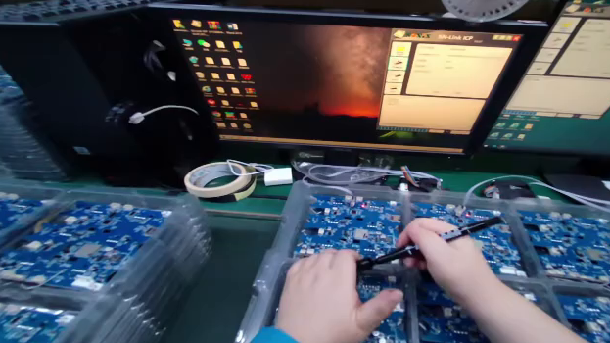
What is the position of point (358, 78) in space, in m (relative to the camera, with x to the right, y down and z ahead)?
(0.071, -0.164, 0.390)

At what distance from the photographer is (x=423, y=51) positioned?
0.334 meters

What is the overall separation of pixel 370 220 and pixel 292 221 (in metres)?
0.106

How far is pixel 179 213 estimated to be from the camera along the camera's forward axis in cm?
41.5

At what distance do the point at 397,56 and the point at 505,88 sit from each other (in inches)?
6.35

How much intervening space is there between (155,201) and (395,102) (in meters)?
0.358

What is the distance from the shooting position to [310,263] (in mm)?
338

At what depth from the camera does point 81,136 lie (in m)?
0.518

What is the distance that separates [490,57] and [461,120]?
0.135 metres

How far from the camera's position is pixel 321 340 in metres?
0.277

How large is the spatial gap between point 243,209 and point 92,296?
240 millimetres

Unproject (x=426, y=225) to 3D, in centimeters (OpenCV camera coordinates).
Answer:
(11.9, 6.8, 30.3)

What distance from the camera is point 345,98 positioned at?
42.7 cm

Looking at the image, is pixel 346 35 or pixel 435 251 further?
pixel 346 35

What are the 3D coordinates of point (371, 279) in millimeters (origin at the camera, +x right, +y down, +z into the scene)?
(80, 160, 383)

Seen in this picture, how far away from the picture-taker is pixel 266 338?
0.301 m

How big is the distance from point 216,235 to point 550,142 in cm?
55.6

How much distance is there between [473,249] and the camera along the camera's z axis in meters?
0.282

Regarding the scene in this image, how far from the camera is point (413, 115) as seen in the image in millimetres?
437
